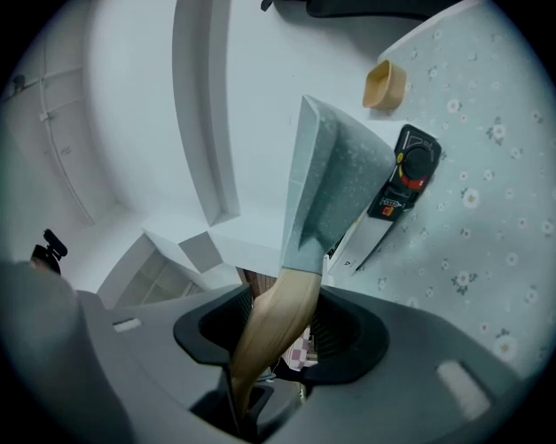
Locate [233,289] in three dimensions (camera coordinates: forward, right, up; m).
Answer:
(0.079, -0.029, -0.044)

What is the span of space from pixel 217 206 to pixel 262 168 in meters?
0.394

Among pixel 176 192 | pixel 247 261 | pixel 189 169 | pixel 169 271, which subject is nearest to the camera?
pixel 189 169

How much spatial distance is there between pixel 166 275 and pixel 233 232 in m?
1.639

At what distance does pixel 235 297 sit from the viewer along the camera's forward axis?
0.072 meters

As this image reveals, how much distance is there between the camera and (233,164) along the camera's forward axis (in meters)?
0.626

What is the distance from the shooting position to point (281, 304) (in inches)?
2.61

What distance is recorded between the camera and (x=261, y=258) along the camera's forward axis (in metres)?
0.793

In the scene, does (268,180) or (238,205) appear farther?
(238,205)

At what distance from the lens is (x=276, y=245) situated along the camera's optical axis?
71.1 centimetres

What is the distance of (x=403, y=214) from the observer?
16.0 cm

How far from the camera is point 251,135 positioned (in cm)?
51.7

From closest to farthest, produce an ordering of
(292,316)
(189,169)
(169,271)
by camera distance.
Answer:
(292,316), (189,169), (169,271)

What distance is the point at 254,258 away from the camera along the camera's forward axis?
81.6 cm

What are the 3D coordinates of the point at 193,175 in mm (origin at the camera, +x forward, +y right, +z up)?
(571, -410, 229)

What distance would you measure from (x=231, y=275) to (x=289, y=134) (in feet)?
4.116

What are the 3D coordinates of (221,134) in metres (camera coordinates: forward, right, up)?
(0.535, -0.266, 0.411)

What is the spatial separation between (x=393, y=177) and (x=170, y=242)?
963mm

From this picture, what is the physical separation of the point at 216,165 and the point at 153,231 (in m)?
0.586

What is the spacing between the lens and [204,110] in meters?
0.466

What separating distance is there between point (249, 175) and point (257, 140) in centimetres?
18.2

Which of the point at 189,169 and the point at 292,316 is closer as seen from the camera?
the point at 292,316

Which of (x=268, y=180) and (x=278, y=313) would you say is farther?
(x=268, y=180)
